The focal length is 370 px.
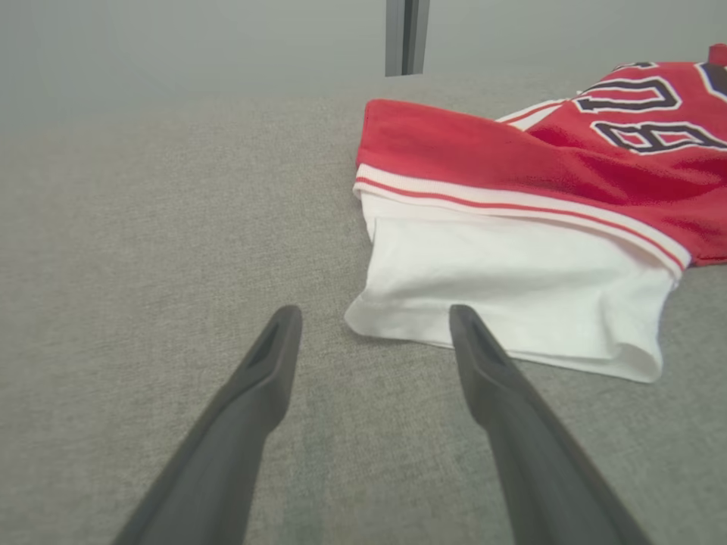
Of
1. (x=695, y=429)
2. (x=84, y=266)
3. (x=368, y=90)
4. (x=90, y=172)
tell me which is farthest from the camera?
(x=368, y=90)

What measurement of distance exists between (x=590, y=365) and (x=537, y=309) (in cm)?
2.8

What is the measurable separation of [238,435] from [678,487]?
140mm

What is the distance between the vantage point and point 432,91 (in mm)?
318

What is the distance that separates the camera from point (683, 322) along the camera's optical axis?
14.6 cm

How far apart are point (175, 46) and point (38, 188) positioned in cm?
42.4

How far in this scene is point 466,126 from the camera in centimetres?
18.5

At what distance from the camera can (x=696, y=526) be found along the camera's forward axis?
0.342 ft

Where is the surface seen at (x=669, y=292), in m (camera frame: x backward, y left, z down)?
(-0.155, -0.136, 0.009)

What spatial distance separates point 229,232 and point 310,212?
4.1 cm

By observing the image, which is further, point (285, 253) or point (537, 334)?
point (285, 253)

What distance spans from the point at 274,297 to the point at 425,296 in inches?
2.55

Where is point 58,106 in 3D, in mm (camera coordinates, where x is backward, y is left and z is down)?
(-566, 451, -247)

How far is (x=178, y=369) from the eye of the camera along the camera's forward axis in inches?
5.51

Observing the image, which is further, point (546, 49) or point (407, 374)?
point (546, 49)

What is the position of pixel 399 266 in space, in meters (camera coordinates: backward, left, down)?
(-0.127, -0.012, -0.002)

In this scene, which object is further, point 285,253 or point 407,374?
point 285,253

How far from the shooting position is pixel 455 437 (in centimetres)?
12.1

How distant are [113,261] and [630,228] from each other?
0.23 m

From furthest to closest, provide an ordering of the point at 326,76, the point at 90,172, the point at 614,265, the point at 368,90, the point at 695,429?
the point at 326,76 > the point at 368,90 > the point at 90,172 > the point at 614,265 > the point at 695,429

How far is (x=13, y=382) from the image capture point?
139mm

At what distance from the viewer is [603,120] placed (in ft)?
0.64

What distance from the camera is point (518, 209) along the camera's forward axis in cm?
17.4
